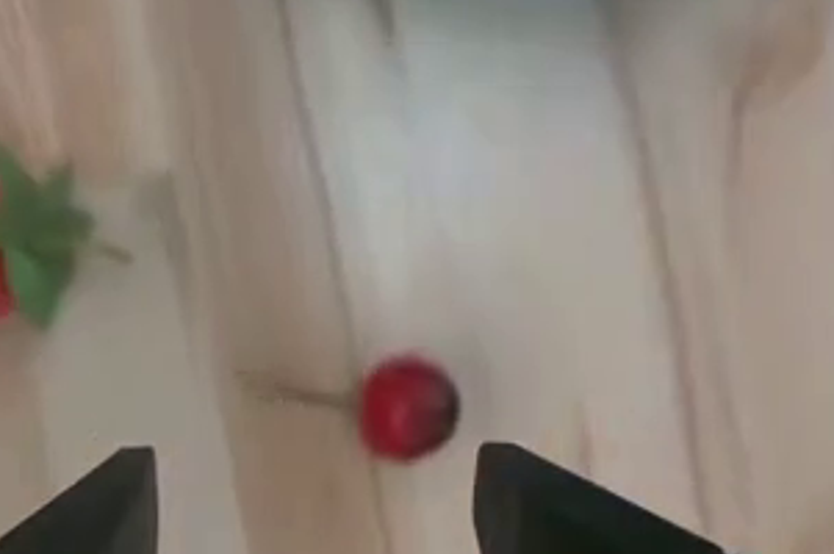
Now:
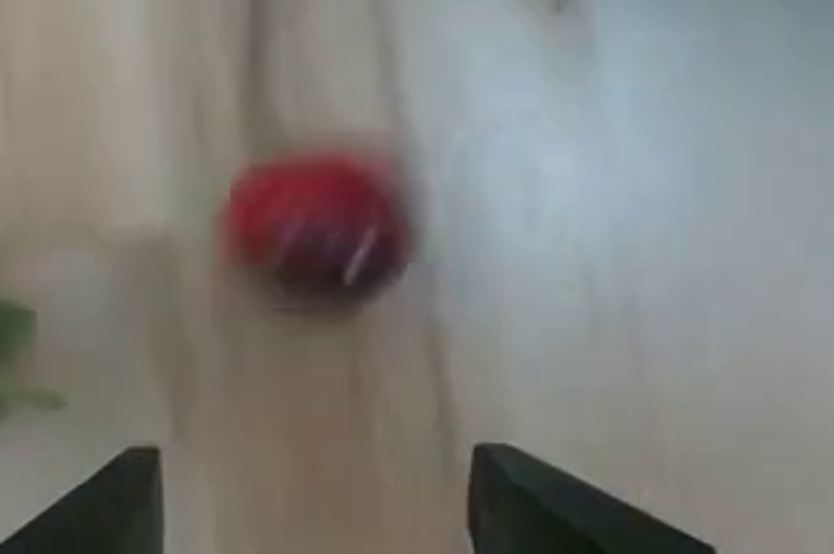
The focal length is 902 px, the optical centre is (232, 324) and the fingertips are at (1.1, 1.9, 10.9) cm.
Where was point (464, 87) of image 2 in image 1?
[338, 83]
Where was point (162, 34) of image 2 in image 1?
[157, 43]
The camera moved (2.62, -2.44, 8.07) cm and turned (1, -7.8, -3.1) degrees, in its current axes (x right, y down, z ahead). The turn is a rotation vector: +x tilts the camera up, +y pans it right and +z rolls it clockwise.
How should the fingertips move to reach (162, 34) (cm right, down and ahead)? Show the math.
Same point in image 1: (157, 43)
Lens distortion: small
Without the rotation = (157, 43) rotated by (-1, 7.8, 3.1) degrees = (295, 60)
Parallax in x = 295 - 162 = 133 px
Pixels from centre = 295 - 232 = 63 px
Depth = (focal length * move right - pixels from centre * move ahead) / parallax = (902 * 2.62 - 63 * 8.07) / 133 = (2363.24 - 508.41) / 133 = 1854.83 / 133 = 13.9 cm
Right of the camera = (x - centre x) * depth / focal length = (162 - 232) * 13.9 / 902 = -1.1 cm
Down from the camera = (y - centre y) * depth / focal length = (34 - 324) * 13.9 / 902 = -4.5 cm
From the fingertips = (right, down, depth) - fingertips = (-1.1, -4.5, 13.9) - (1.1, 1.9, 10.9) = (-2.2, -6.4, 3.0) cm
Would the fingertips close on that exact spot? no
